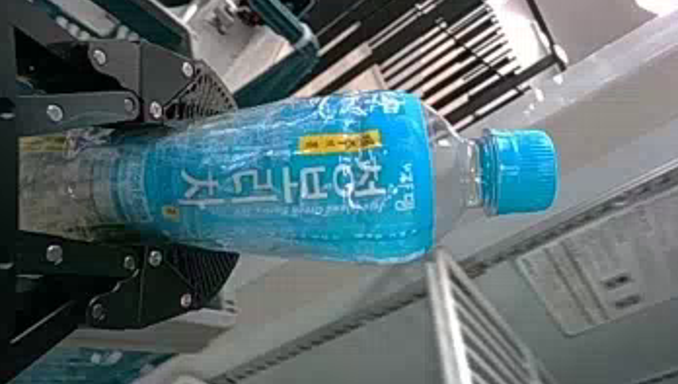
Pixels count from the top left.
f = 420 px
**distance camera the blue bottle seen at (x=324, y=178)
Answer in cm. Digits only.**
11.4

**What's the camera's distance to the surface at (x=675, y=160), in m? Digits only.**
0.265

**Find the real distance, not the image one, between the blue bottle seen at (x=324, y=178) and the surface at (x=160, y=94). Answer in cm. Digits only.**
6.3

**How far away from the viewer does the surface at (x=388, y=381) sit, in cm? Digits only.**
43.8

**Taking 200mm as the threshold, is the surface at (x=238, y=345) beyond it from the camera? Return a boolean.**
True

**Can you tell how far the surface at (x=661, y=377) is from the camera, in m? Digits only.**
0.427

